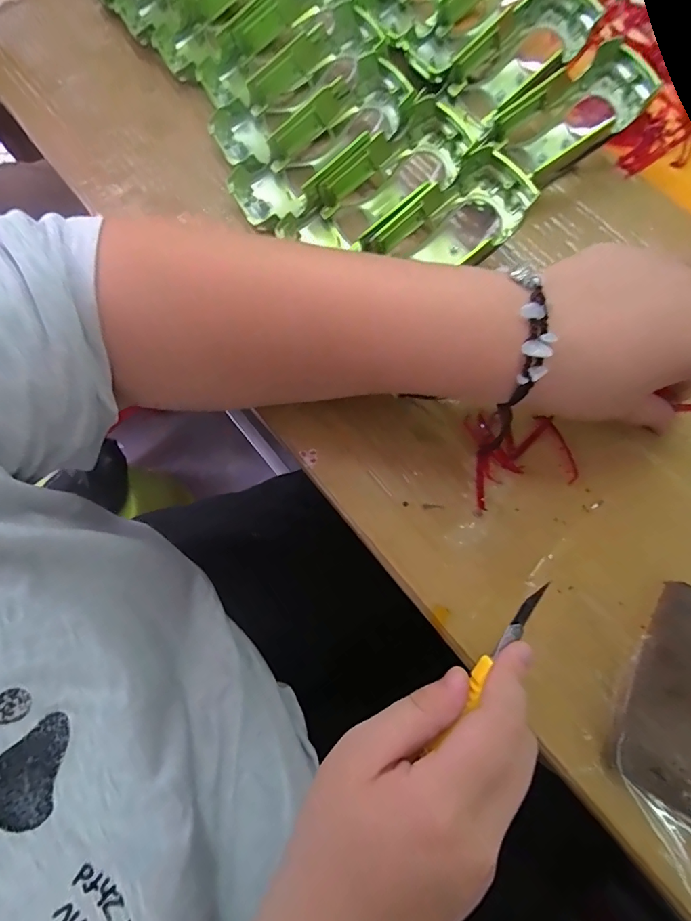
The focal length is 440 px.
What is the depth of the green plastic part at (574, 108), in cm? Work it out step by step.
Opposite edges: (519, 167), (643, 58)
Actual size ≈ 11.2 cm
Size in the image = sqrt((643 - 519)^2 + (167 - 58)^2) = 165 px
Distance from the camera = focal length * actual size / size in the image = 440 * 11.2 / 165 = 29.9 cm
